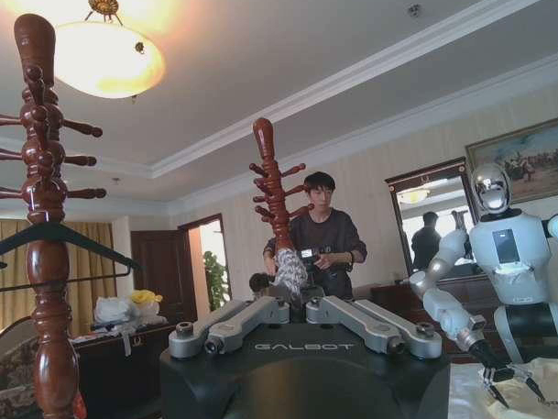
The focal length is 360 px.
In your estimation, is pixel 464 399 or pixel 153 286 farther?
pixel 153 286

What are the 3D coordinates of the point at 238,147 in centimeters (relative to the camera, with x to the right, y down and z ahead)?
(-42.6, -65.9, 379.4)

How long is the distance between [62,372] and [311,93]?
2820 millimetres

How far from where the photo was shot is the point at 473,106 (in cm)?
329.9

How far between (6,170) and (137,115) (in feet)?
5.14

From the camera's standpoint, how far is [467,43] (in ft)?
8.44

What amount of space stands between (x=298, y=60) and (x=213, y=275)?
11.730 feet

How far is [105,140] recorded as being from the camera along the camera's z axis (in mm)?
3471

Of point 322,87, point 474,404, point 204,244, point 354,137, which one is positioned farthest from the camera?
point 204,244

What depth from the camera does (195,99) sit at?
2984 millimetres

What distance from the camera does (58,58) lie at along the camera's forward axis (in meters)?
1.65

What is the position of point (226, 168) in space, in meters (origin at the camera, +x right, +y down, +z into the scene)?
(-0.645, -0.510, 4.435)

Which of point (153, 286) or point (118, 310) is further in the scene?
point (153, 286)

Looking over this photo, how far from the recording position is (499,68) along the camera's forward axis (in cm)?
300.8

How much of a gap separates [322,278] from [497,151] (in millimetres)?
2057

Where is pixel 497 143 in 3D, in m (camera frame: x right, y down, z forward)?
(1.915, -0.580, 3.150)

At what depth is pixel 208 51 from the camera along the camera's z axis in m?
2.41

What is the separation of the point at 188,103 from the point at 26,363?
3.10 m

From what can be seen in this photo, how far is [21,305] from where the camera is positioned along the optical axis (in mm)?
4272

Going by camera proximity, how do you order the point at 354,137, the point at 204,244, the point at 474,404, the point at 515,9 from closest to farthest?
the point at 474,404 → the point at 515,9 → the point at 354,137 → the point at 204,244

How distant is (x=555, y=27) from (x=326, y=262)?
7.846 ft

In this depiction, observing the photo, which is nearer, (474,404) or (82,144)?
(474,404)

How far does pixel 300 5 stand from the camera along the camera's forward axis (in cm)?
212.4
